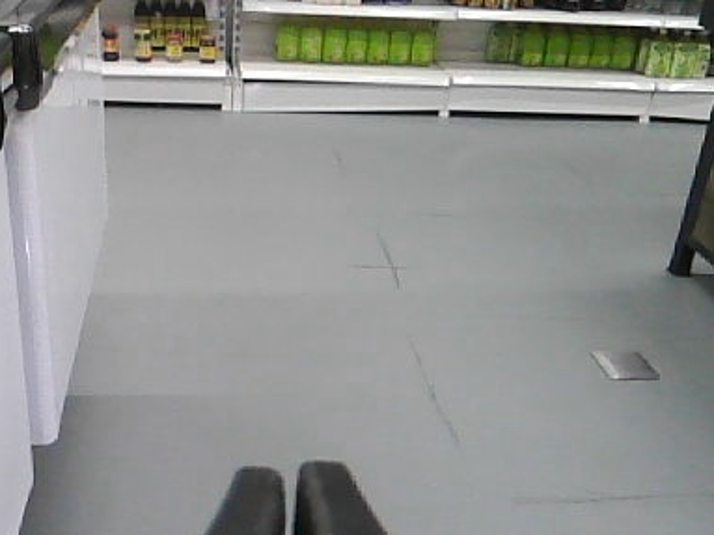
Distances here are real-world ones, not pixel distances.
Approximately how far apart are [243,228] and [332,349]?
73.9cm

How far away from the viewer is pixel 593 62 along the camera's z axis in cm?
427.0

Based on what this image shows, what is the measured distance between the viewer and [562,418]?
1.900 metres

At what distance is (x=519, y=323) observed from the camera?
2286mm

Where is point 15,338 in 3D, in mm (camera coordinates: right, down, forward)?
(-355, 74, 938)

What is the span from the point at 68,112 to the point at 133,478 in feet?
2.286

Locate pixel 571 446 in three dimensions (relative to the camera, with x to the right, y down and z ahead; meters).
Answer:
(0.414, 0.349, 1.816)

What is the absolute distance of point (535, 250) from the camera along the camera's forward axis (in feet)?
8.941

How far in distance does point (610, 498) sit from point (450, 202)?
151.8 centimetres

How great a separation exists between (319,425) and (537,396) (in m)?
0.487

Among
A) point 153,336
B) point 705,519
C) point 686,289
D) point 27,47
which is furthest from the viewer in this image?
point 686,289

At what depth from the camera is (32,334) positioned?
101.4 centimetres

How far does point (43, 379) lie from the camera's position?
1054 millimetres

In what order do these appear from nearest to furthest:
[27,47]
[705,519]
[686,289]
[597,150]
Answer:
1. [27,47]
2. [705,519]
3. [686,289]
4. [597,150]

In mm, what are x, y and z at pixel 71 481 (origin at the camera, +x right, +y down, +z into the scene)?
(-496, 374, 1569)

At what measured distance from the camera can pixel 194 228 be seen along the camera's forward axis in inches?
104.98

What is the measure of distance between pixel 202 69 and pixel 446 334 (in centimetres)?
206.6

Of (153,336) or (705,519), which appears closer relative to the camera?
(705,519)

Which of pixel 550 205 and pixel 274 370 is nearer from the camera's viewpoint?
pixel 274 370

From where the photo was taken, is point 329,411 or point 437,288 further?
point 437,288

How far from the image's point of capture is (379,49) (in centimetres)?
405.8

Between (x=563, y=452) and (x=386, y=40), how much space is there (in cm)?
263.4

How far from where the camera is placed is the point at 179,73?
3769mm
